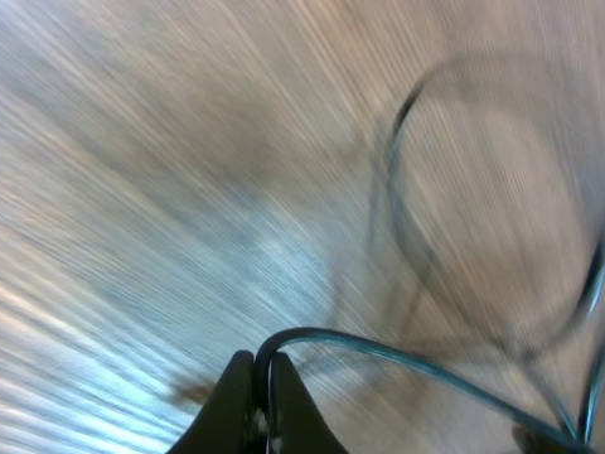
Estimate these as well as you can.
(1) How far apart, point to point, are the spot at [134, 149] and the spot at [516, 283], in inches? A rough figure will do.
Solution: 11 in.
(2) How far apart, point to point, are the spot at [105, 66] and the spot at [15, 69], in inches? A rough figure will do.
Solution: 1 in.
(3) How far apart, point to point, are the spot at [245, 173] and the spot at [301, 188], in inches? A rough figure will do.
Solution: 1 in.
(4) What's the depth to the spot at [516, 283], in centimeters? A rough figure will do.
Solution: 30 cm.
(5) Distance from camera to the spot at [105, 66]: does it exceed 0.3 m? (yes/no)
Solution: No.
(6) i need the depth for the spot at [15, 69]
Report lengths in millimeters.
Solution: 107 mm.
